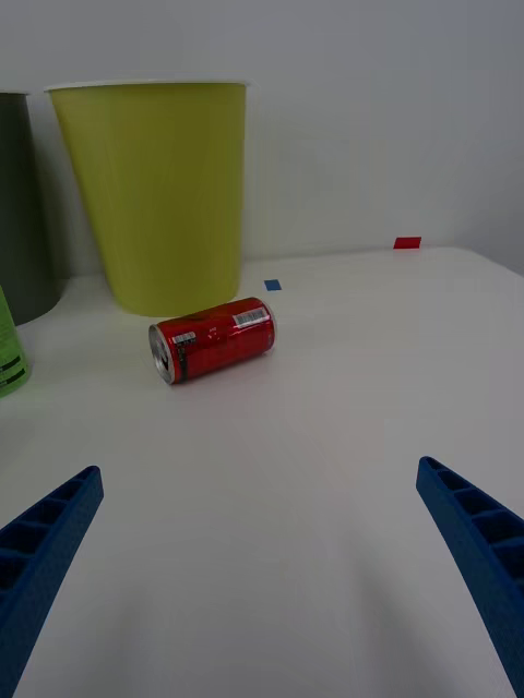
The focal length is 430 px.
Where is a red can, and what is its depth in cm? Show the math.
Position in the image: (179, 350)
Endpoints: (154, 357), (275, 320)
Span in pixels = √((275 - 154)² + (357 - 320)²) = 127 px
Real span ≈ 11.1 cm
Distance from the camera = focal length · real span / span in pixels = 430 · 11.1 / 127 = 37.6 cm
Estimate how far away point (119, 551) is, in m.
0.235
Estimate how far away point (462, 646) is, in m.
0.190
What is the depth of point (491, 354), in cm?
40.3
